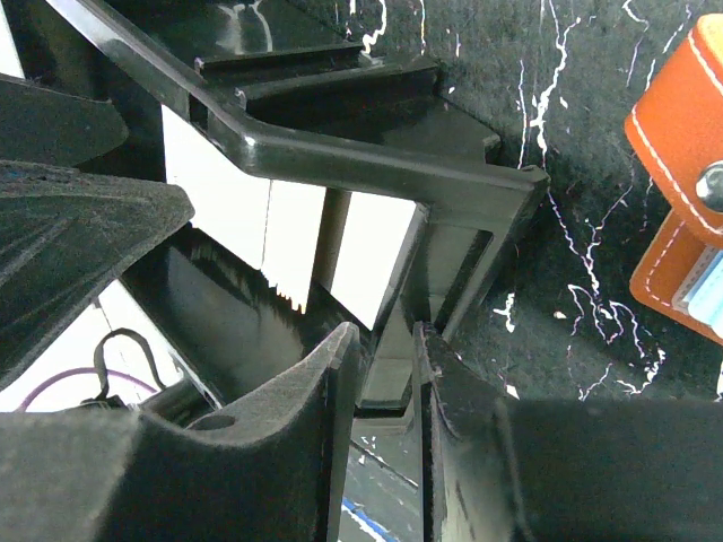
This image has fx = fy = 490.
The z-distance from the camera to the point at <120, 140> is 19 cm.
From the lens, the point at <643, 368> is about 14 cm away.
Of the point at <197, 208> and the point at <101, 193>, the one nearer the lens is the point at <101, 193>.
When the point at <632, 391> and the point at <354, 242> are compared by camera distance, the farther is the point at <354, 242>.
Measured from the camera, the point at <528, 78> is 13 cm away.
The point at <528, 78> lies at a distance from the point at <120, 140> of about 15 cm.
